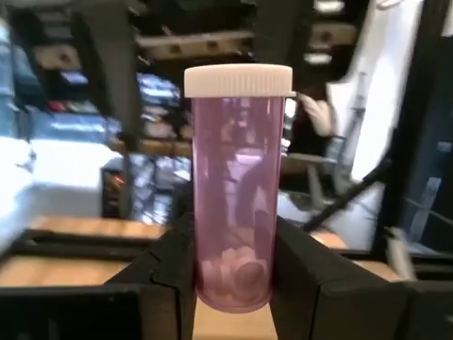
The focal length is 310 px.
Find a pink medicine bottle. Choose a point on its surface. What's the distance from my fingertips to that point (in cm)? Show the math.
Where the fingertips would meet: pixel (226, 226), depth ~ 11.0 cm
Pink medicine bottle: pixel (237, 179), depth ~ 7.7 cm
Forward = object depth - fingertip depth = 7.7 - 11.0 = -3.3 cm
Right of the fingertips ~ 0.0 cm
Down from the fingertips ~ -1.7 cm
Straight-line distance = sqrt(forward**2 + right**2 + down**2) = sqrt((-3.3)**2 + 0.0**2 + (-1.7)**2) = 3.7 cm
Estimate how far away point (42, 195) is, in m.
3.081
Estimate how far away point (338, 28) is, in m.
0.164
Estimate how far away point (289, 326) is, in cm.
7.5
